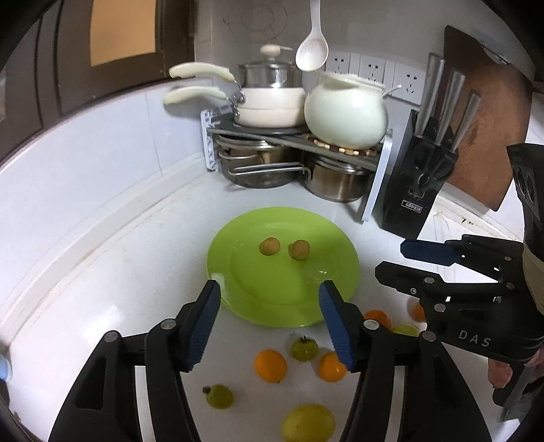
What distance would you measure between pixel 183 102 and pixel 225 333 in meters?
0.454

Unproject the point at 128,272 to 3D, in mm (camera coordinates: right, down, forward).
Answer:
(-230, 69, 279)

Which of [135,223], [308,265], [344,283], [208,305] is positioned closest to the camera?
[208,305]

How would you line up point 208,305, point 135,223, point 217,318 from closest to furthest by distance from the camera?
point 208,305
point 217,318
point 135,223

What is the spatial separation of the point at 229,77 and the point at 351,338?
44.2 centimetres

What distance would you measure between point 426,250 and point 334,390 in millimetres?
173

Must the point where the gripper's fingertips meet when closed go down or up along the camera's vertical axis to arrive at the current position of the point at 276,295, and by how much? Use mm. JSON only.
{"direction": "down", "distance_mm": 49}

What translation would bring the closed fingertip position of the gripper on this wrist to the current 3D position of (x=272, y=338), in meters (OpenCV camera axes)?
(0.004, 0.092, 0.092)

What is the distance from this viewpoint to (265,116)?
0.362 meters

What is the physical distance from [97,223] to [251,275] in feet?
1.037

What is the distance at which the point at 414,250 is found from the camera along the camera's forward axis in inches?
5.99

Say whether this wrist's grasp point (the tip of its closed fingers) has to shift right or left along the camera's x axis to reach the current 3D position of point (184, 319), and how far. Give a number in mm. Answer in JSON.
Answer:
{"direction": "left", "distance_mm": 37}

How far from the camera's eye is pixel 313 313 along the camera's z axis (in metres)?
0.232

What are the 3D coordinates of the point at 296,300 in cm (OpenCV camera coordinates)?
(3.4, 8.9, 25.4)

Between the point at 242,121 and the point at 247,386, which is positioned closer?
the point at 247,386

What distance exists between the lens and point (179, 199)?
0.428m

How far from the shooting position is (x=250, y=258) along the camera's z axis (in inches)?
12.07

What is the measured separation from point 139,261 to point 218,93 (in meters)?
0.350

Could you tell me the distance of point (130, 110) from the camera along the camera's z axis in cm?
28.0

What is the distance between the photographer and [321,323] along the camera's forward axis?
23.6cm

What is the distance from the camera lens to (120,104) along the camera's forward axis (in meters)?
0.255

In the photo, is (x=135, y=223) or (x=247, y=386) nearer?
(x=247, y=386)

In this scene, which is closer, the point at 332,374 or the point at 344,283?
the point at 332,374

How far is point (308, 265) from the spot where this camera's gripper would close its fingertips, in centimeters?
17.9

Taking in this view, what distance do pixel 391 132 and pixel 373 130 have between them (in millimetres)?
80

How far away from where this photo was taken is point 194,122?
0.428 metres

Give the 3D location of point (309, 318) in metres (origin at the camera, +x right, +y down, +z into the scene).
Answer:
(0.046, 0.102, 0.225)
